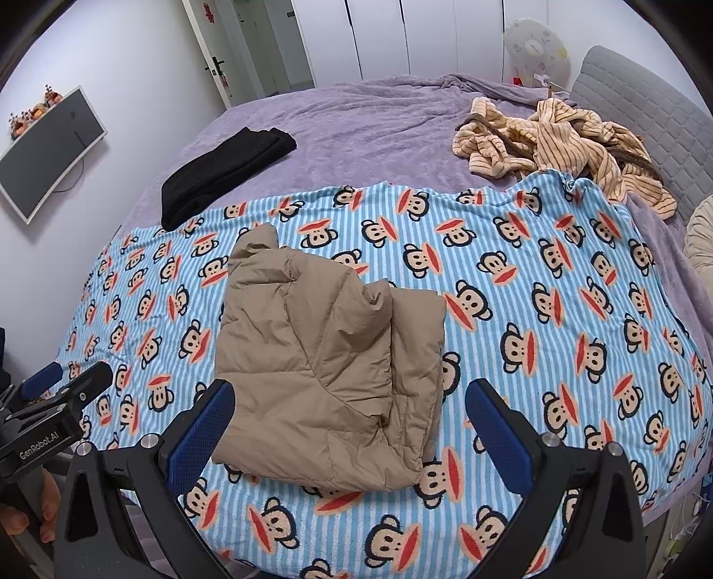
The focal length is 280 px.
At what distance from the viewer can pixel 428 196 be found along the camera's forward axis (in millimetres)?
552

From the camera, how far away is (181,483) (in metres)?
0.06

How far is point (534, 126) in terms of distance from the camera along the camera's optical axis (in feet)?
1.64

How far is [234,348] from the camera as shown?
0.32 m

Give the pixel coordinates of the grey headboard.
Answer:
[645,116]

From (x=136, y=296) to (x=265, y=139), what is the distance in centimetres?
59.6

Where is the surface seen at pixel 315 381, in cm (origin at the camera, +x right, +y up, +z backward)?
(-3.7, -8.5, -28.6)

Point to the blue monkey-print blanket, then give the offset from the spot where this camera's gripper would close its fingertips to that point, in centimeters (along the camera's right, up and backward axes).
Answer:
(556,321), offset (35.7, 0.6, -24.2)

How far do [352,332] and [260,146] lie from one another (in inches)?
27.91

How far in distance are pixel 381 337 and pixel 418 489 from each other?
20.9 centimetres

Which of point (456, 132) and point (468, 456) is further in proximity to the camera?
point (456, 132)

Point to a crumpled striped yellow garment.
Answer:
(561,142)

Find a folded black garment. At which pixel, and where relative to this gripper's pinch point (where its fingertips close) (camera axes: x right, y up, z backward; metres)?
[222, 169], offset (-0.377, 0.433, -0.543)

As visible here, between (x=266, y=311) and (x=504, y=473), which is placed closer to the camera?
(x=504, y=473)

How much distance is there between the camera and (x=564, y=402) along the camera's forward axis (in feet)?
1.00

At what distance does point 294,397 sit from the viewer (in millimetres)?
279

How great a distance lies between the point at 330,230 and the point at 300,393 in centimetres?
36.2

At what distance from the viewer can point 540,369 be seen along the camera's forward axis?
338mm

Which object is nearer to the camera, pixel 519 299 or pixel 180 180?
pixel 519 299

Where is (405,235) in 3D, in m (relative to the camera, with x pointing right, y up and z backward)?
(0.110, 0.135, -0.521)

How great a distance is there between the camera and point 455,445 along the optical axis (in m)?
0.31

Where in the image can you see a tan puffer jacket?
(325, 364)
